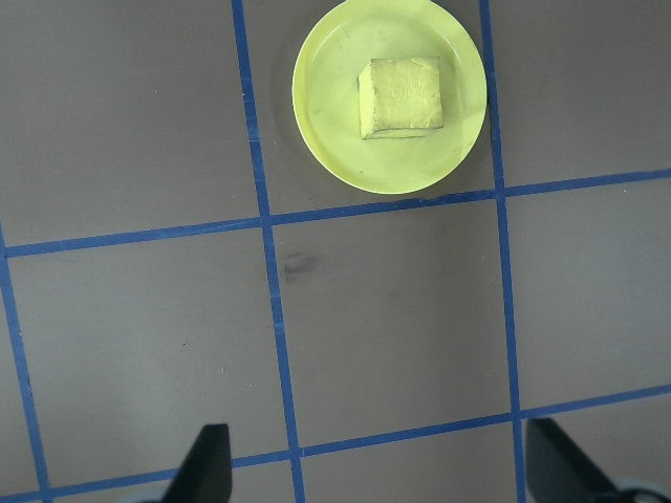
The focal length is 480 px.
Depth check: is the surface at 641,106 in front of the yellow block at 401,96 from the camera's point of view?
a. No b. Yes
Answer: a
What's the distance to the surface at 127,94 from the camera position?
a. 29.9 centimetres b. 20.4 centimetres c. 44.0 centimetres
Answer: c
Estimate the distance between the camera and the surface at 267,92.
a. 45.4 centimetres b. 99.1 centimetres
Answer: a
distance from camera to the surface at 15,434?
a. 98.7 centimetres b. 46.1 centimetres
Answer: b
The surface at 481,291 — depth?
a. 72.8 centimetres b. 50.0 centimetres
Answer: b
